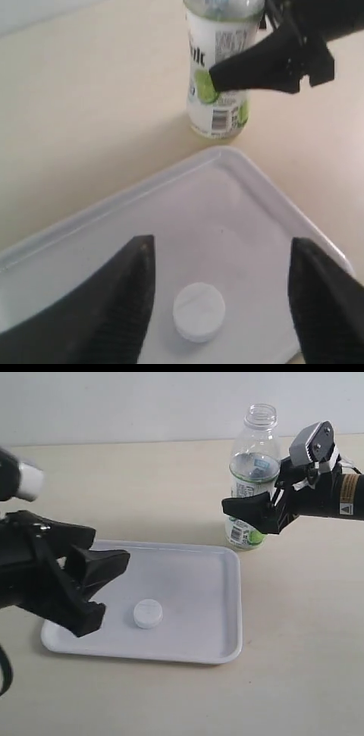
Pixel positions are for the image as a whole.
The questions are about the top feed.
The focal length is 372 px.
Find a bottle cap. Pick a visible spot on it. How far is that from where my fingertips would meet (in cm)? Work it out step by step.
Where the fingertips would meet: pixel (227, 264), depth ≈ 12.0 cm
Bottle cap: pixel (199, 311), depth ≈ 26.8 cm
Ahead = object depth - fingertip depth = 26.8 - 12.0 = 14.8 cm
Right of the fingertips ≈ -1.8 cm
Down from the fingertips ≈ 7.2 cm
Total distance = sqrt(ahead^2 + right^2 + down^2) = sqrt(14.8^2 + (-1.8)^2 + 7.2^2) = 16.6 cm
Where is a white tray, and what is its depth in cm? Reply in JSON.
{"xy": [231, 197], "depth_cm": 33.7}
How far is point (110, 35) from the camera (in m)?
0.47
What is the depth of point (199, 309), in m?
0.27
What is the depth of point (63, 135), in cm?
37.1
